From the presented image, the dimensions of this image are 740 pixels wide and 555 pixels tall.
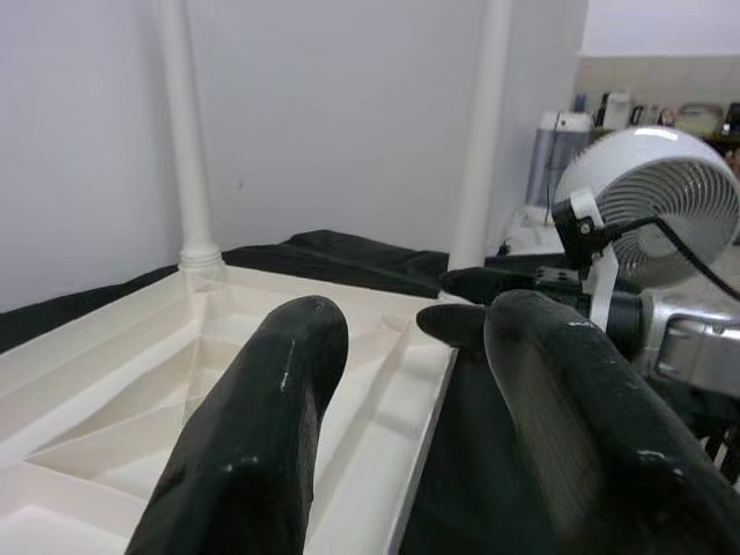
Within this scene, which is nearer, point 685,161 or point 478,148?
point 478,148

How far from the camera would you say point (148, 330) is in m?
0.451

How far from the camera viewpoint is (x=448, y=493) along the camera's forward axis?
0.308 metres

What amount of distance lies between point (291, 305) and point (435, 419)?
0.292 m

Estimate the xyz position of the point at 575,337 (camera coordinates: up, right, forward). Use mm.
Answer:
(-9, 31, 72)

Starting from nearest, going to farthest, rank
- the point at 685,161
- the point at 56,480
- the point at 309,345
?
the point at 309,345 < the point at 56,480 < the point at 685,161

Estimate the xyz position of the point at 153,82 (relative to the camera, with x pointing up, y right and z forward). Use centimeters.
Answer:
(21.4, -24.3, 51.9)

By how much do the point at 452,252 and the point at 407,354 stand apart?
0.133 metres

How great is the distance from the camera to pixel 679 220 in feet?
2.405

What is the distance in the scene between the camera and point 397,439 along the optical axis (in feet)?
1.102

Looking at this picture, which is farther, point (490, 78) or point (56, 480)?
point (490, 78)

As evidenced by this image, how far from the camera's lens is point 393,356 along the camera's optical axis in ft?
1.358

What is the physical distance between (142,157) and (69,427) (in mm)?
311

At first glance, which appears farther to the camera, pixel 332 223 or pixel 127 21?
pixel 332 223

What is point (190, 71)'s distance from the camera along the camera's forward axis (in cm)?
50.6

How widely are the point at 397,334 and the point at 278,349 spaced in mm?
379

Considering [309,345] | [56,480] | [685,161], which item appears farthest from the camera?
[685,161]

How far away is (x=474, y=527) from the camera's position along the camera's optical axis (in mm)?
287

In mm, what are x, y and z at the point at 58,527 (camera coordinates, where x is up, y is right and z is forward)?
(-139, -174, 260)

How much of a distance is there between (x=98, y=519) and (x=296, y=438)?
0.270 metres

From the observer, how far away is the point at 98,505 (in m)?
0.261

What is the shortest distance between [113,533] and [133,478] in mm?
42

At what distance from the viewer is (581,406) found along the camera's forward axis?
0.063 metres
